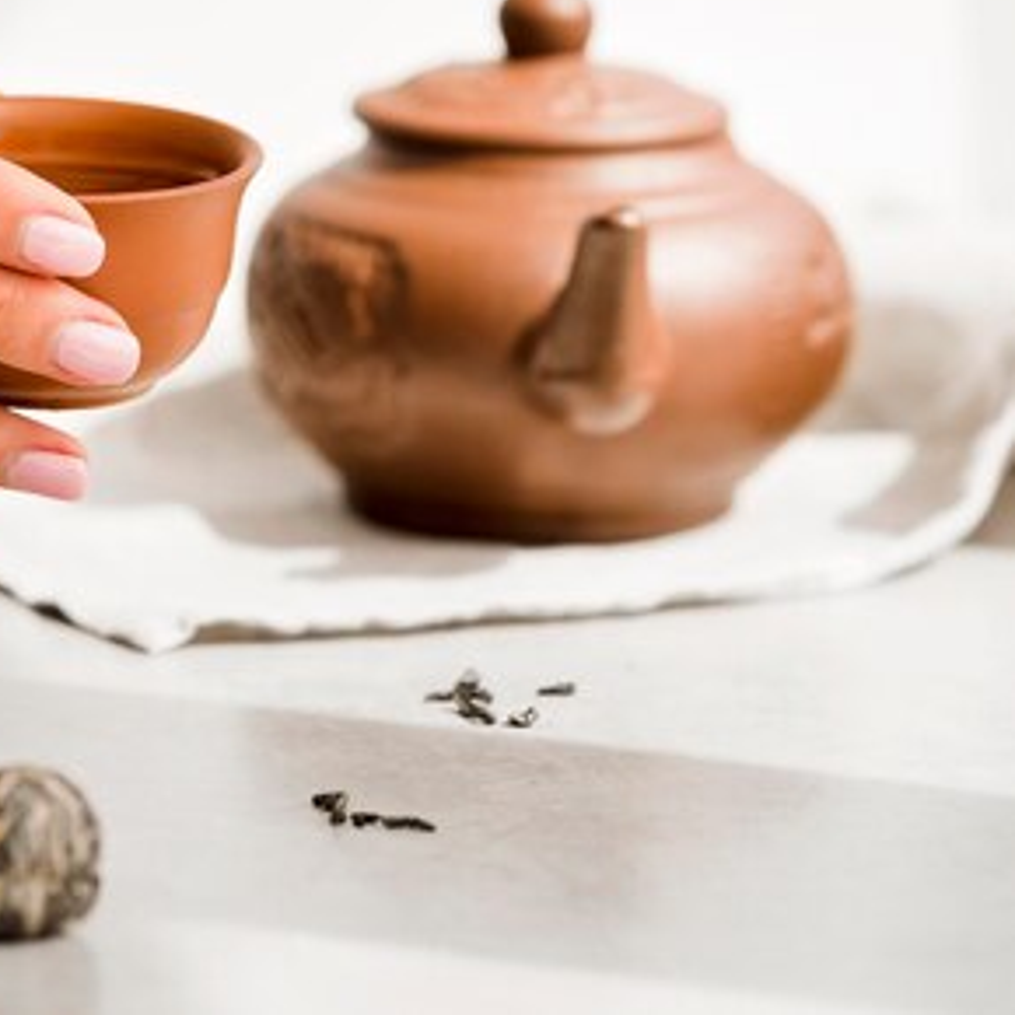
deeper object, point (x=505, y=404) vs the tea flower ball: point (x=505, y=404)
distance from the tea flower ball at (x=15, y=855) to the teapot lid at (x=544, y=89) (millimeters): 247
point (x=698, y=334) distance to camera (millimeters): 884
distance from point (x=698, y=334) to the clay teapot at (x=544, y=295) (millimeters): 30
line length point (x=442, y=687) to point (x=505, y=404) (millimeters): 73
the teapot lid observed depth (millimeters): 913
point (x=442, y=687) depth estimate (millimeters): 822
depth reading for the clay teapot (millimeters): 880
